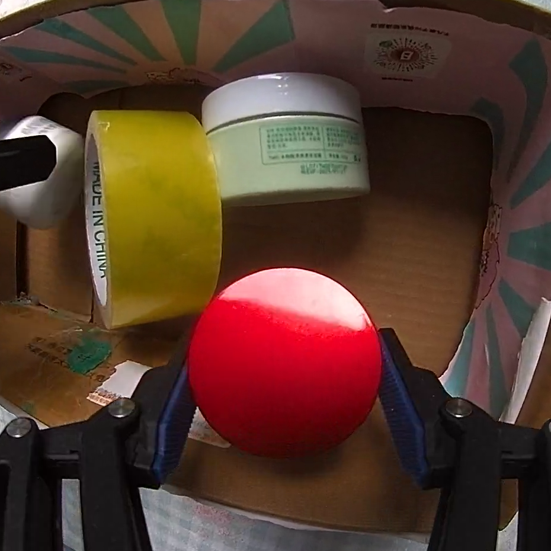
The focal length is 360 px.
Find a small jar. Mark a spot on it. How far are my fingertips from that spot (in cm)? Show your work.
Where the fingertips would meet: pixel (289, 346), depth ≈ 12.9 cm
Small jar: pixel (287, 135), depth ≈ 11.8 cm
Forward = object depth - fingertip depth = 11.8 - 12.9 = -1.1 cm
Right of the fingertips ≈ -0.1 cm
Down from the fingertips ≈ -7.4 cm
Straight-line distance = sqrt(forward^2 + right^2 + down^2) = sqrt((-1.1)^2 + (-0.1)^2 + (-7.4)^2) = 7.5 cm
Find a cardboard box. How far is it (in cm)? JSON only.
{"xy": [10, 320], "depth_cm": 17.6}
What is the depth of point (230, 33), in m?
0.118
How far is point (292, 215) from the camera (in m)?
0.181
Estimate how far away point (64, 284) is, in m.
0.214
